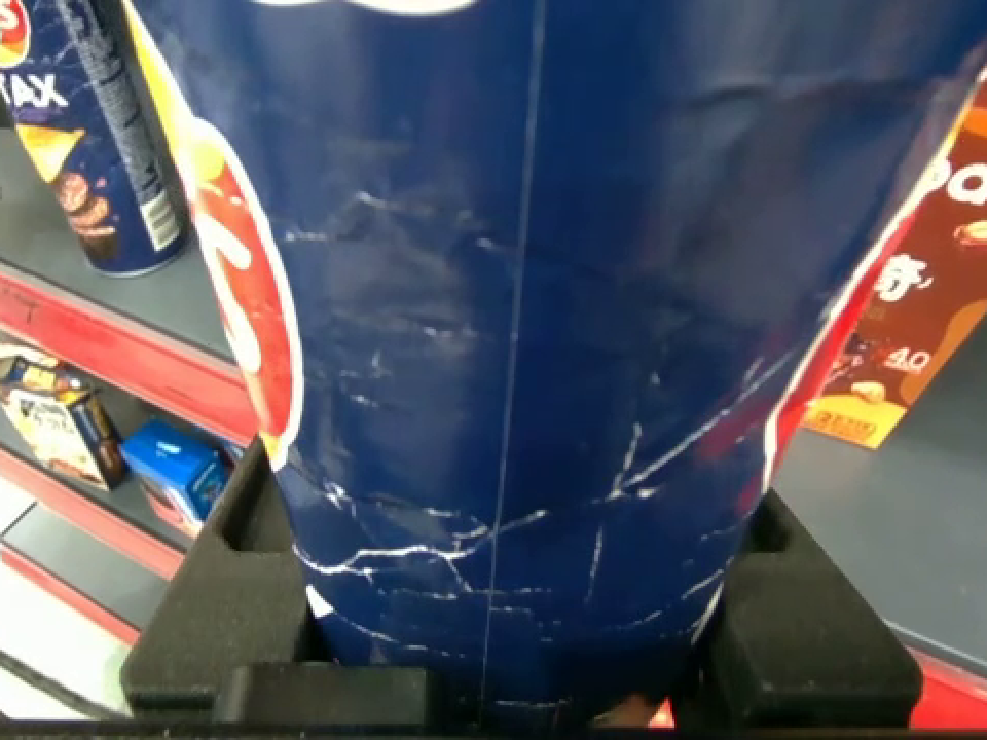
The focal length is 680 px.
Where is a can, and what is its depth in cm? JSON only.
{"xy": [42, 42], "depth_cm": 32.7}
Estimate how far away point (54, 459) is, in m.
0.799
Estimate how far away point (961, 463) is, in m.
0.326
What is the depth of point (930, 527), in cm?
30.3
